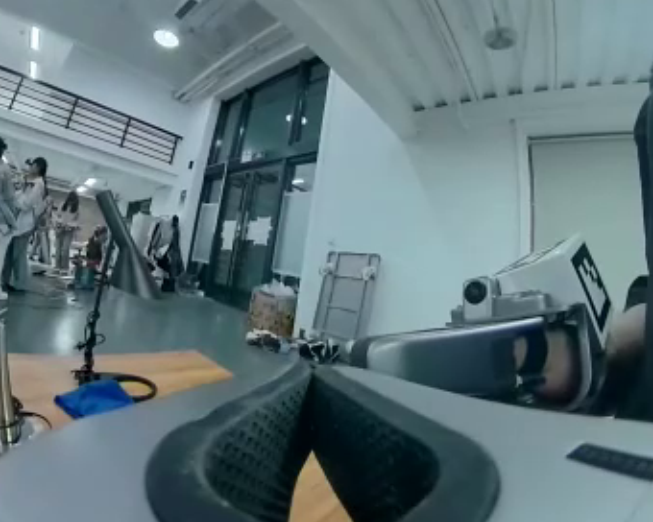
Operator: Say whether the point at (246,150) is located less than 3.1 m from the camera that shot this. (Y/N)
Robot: N
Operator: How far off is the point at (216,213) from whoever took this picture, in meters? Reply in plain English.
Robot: About 4.77 m.
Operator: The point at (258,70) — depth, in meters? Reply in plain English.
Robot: It's 3.97 m away.
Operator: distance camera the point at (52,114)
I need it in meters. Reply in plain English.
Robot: Depth: 3.24 m.
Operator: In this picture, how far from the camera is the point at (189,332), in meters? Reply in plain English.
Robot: 2.81 m from the camera.
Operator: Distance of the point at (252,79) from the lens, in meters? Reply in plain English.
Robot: The point at (252,79) sits about 4.38 m away.
